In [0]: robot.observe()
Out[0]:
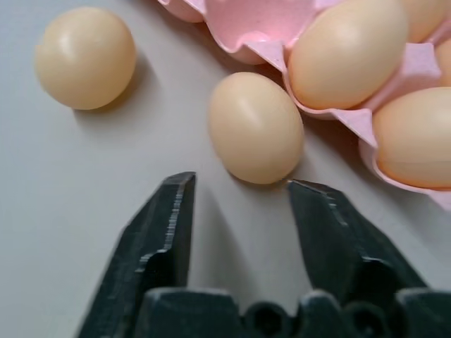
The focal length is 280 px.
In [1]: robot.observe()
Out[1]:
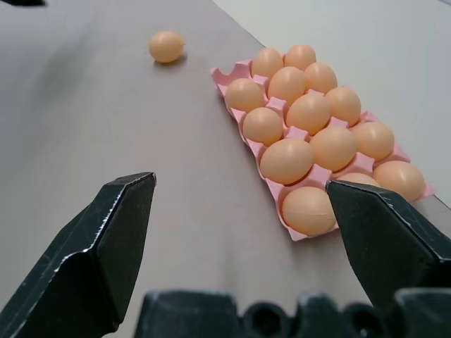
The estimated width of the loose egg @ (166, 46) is 4.6 cm.
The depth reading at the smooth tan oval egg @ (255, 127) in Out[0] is 10.0 cm.
